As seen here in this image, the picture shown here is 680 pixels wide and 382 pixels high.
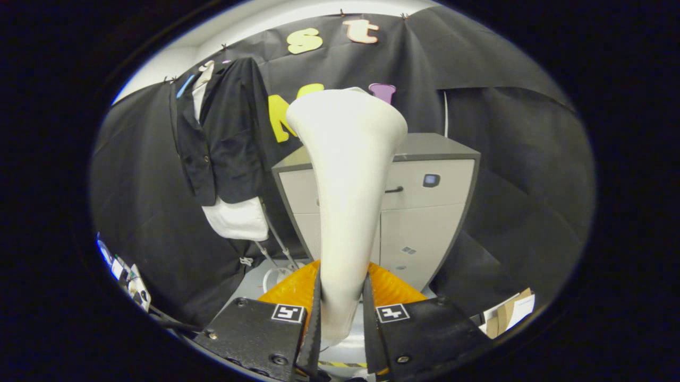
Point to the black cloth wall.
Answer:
(510, 159)

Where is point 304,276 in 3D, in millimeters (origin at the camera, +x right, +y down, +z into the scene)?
(-28, 66, 104)

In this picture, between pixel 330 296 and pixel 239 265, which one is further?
pixel 239 265

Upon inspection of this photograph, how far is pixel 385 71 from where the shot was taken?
22.4 centimetres

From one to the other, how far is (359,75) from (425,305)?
35.1cm

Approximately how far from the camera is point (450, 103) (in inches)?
9.31

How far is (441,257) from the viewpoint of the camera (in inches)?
6.85

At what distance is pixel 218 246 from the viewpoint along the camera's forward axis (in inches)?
12.79

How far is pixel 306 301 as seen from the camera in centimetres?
7.5

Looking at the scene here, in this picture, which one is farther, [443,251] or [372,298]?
[443,251]

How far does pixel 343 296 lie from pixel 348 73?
351 millimetres

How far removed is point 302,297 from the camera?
0.260ft

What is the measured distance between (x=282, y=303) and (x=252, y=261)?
410 millimetres

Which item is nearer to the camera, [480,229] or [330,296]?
[330,296]

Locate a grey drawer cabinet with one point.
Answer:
[419,213]

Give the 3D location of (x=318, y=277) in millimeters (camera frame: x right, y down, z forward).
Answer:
(-18, 65, 103)

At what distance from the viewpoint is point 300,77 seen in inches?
9.37

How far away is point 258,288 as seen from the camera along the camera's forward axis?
30.1 centimetres

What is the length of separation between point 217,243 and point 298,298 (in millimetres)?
395
